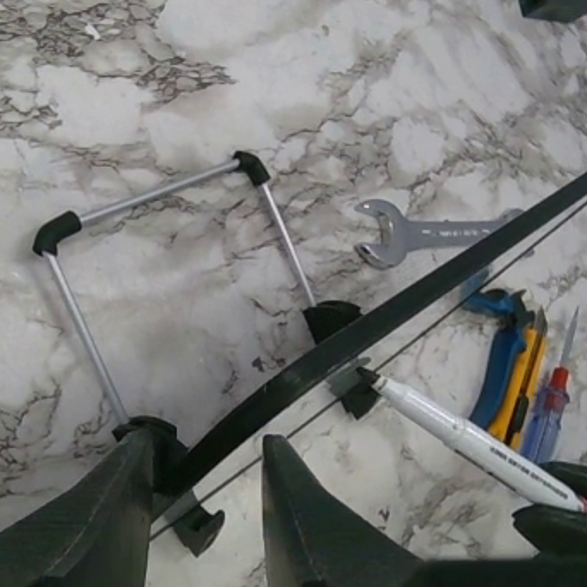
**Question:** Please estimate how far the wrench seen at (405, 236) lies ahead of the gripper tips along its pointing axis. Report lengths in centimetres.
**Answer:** 29.3

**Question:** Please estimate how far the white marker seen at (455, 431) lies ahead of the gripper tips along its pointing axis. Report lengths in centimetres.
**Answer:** 2.7

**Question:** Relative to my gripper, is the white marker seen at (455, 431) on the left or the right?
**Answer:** right

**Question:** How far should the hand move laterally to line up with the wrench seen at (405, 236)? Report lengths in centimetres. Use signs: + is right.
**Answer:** 12.6

